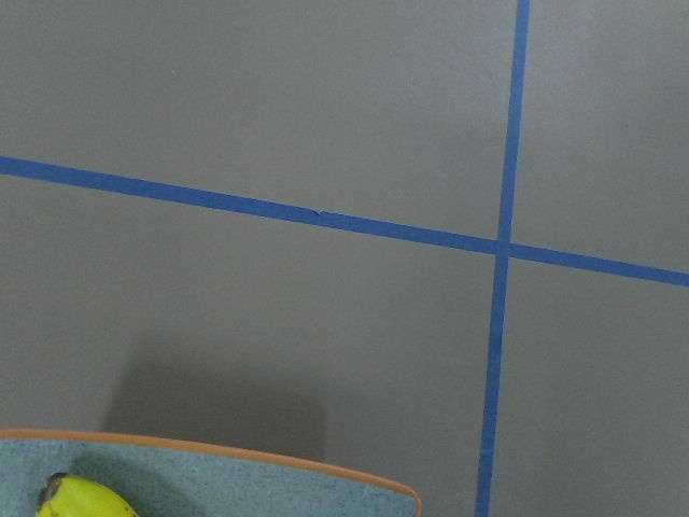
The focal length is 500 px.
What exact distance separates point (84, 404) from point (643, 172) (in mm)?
423

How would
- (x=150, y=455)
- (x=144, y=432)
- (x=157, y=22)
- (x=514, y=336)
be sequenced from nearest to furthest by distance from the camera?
(x=150, y=455), (x=144, y=432), (x=157, y=22), (x=514, y=336)

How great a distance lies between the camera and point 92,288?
11.48 inches

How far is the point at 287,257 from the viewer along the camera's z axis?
319mm

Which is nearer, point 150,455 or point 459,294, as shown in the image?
point 150,455

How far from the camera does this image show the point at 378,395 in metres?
0.325

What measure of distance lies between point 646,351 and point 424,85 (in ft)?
0.845

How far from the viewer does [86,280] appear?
11.46 inches

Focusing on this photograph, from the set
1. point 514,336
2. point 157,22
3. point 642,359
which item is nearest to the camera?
point 157,22

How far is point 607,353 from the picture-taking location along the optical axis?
36.7 centimetres

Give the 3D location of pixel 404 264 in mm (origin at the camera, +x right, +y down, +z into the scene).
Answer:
(40, 3, 337)

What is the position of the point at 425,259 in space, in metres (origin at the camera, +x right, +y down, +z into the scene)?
(0.055, -0.001, 0.340)

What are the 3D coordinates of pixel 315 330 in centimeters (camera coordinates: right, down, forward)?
(-1.8, 4.4, 31.9)

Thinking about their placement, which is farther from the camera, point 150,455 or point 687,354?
point 687,354

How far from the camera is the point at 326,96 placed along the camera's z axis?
1.097 ft

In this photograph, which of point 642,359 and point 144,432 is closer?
point 144,432

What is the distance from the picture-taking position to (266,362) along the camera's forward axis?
310 millimetres

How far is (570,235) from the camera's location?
0.368 meters

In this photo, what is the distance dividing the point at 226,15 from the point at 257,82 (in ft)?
0.156

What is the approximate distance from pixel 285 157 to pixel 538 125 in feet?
0.625

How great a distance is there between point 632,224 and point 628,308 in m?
0.064

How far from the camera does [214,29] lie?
1.054ft

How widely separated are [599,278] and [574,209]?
0.178ft
